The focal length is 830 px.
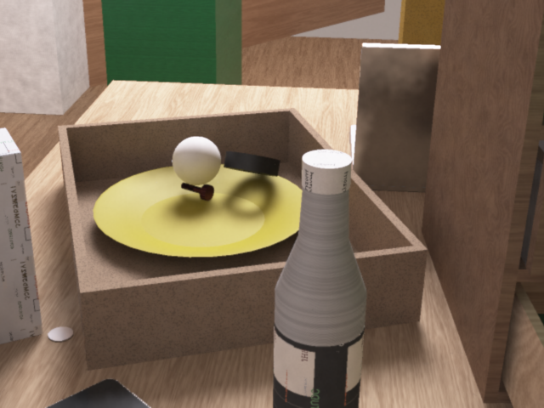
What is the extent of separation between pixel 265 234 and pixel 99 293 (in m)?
0.266

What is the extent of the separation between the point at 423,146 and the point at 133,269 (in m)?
0.375

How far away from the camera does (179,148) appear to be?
95.2cm

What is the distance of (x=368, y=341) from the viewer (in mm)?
731

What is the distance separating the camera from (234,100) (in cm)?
134.1

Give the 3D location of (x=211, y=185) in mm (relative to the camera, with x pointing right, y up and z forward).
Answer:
(-71, 21, 971)

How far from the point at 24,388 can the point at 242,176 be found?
427 millimetres

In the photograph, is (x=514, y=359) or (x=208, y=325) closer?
(x=514, y=359)

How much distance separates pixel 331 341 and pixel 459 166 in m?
0.288

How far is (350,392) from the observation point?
550mm

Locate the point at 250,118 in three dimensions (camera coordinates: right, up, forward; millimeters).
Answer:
(-28, 109, 1057)

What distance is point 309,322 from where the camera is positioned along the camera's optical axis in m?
0.518

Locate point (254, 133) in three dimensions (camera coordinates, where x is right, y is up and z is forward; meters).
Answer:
(-0.022, 0.090, 1.067)

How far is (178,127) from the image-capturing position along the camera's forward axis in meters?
1.035

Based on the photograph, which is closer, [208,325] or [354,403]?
[354,403]

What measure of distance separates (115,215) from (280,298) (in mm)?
428

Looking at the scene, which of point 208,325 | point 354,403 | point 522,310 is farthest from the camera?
point 208,325

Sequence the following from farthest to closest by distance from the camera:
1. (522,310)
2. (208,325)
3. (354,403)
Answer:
(208,325), (522,310), (354,403)

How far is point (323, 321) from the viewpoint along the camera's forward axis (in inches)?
20.34

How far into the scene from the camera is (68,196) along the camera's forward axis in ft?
2.684

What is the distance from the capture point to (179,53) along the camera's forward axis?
2.823 meters

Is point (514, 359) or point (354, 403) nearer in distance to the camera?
point (354, 403)

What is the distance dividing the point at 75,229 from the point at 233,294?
6.56 inches
